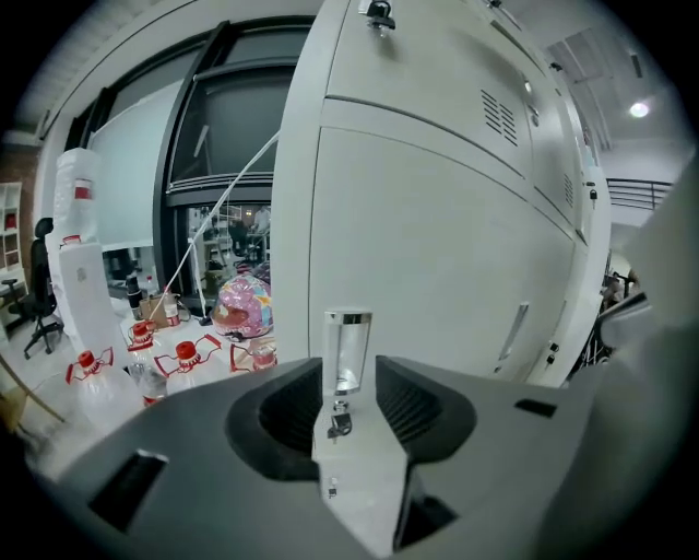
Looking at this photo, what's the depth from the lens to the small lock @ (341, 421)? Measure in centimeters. Estimated at 15.2 centimeters.
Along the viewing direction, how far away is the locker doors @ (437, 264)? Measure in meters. Close to 0.145 meters.
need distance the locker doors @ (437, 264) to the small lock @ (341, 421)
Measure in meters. About 0.198 meters apart.
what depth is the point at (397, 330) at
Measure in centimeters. The camera is 15.6 centimeters from the point at (397, 330).
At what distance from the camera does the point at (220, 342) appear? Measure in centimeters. Around 46.2 centimeters.
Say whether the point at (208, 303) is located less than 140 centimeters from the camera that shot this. Yes
